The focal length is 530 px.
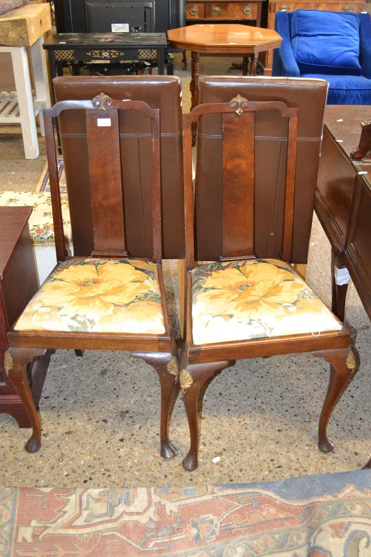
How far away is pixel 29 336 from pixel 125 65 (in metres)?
2.83

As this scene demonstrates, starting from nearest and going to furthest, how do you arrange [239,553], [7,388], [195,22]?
[239,553] → [7,388] → [195,22]

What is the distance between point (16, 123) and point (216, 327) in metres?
3.30

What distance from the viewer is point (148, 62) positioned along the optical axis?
3.98 m

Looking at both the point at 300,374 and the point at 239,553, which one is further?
the point at 300,374

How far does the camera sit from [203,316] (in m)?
1.50

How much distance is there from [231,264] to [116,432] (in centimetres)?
67

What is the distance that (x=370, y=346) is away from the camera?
6.93ft

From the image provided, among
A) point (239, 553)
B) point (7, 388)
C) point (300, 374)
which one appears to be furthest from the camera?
point (300, 374)

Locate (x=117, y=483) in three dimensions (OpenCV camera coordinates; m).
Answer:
(-0.20, 0.61, 1.57)

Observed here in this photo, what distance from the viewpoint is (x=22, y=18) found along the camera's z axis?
3.20 m

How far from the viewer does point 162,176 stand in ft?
5.83

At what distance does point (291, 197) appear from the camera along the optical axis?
171 cm

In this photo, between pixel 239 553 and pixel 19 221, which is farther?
pixel 19 221

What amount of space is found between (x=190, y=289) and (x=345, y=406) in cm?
71

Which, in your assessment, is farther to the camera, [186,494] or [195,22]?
[195,22]

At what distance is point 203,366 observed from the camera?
144 centimetres

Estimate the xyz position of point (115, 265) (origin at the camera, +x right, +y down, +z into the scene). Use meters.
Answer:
(-0.23, -0.04, 1.71)

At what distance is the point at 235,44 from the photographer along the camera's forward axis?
10.9 feet

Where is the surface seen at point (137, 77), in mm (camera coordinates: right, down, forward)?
(-149, -622, 1630)

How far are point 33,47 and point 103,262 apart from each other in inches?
107

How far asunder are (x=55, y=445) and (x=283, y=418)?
29.8 inches

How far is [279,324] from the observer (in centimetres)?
146
